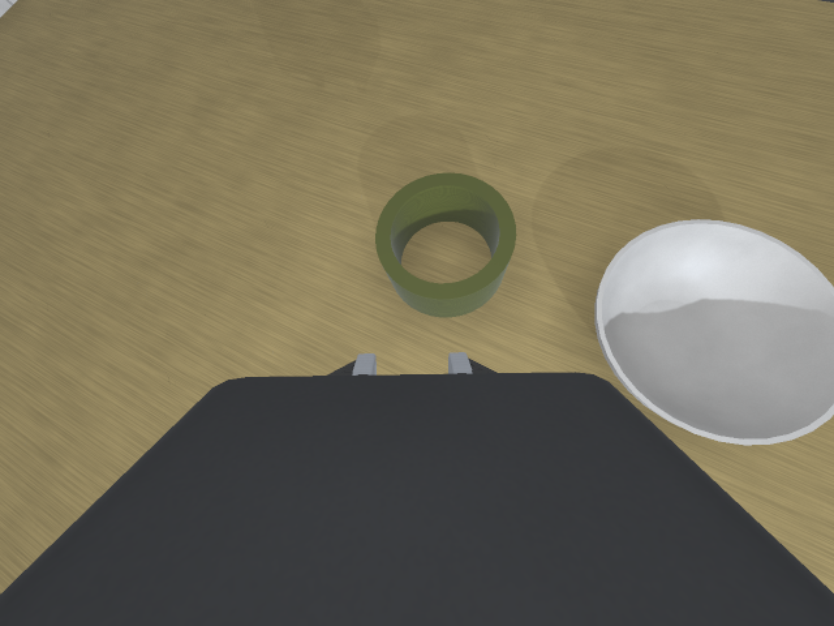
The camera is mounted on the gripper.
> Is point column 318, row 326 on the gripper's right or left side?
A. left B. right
A
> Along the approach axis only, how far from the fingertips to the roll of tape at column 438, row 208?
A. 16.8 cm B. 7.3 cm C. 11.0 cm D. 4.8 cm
A
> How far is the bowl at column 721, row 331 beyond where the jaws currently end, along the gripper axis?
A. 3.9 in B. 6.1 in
A
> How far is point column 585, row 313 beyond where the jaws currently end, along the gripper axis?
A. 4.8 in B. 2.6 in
A
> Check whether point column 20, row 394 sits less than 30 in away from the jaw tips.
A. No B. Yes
B
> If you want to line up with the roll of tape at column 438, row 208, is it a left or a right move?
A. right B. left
A
